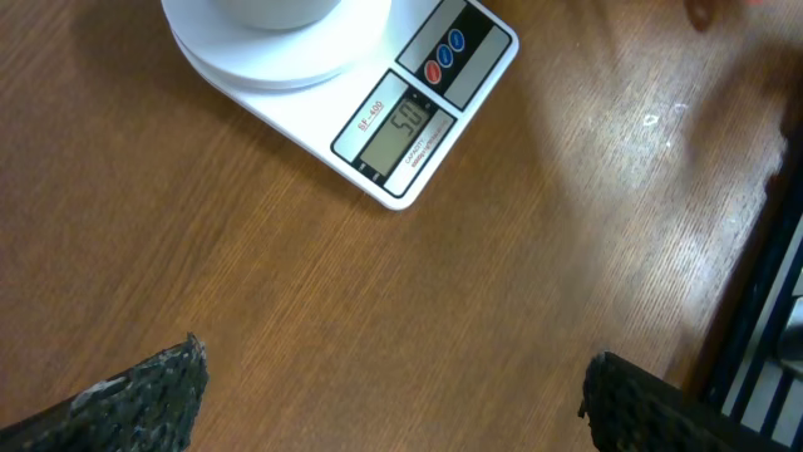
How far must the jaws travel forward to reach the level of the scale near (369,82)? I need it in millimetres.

approx. 206mm

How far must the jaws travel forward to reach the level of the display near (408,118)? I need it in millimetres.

approx. 198mm

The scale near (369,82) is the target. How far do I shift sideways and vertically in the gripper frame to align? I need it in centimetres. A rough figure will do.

2cm to the left; 4cm up

